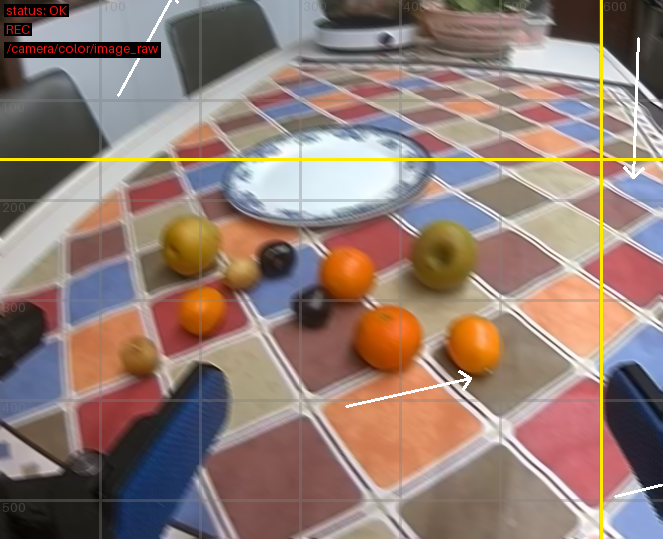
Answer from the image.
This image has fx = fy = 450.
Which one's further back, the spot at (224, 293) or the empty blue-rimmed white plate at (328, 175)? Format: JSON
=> {"estimate": "empty blue-rimmed white plate at (328, 175)"}
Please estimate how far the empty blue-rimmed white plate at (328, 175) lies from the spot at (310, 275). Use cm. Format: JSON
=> {"estimate_cm": 16.3}
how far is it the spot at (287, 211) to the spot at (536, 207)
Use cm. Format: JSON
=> {"estimate_cm": 23.6}
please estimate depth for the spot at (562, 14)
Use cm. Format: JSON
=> {"estimate_cm": 198.8}
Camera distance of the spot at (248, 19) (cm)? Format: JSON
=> {"estimate_cm": 113.2}
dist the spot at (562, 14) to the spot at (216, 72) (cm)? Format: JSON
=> {"estimate_cm": 203.1}
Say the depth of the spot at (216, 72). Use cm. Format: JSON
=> {"estimate_cm": 105.2}
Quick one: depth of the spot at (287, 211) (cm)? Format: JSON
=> {"estimate_cm": 41.4}
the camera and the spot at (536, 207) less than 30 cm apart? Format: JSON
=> {"estimate": false}
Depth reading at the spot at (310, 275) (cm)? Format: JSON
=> {"estimate_cm": 35.5}
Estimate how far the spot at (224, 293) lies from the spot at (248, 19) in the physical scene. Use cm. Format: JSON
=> {"estimate_cm": 107.1}
